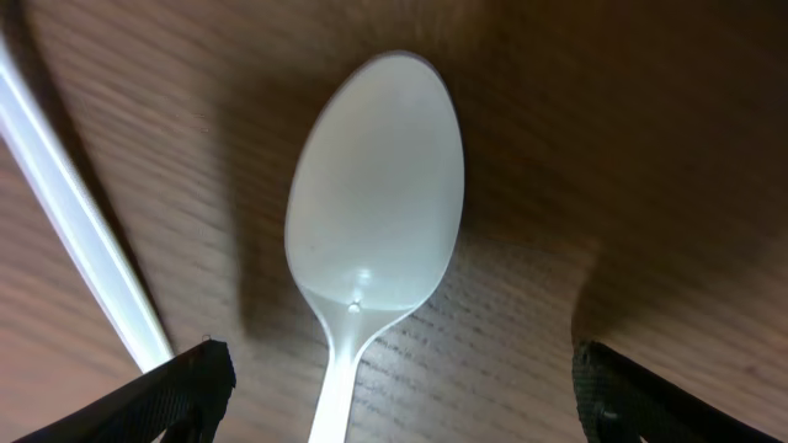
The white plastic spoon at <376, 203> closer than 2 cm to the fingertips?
nope
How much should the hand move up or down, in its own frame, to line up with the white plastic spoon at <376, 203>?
up 3.7 cm
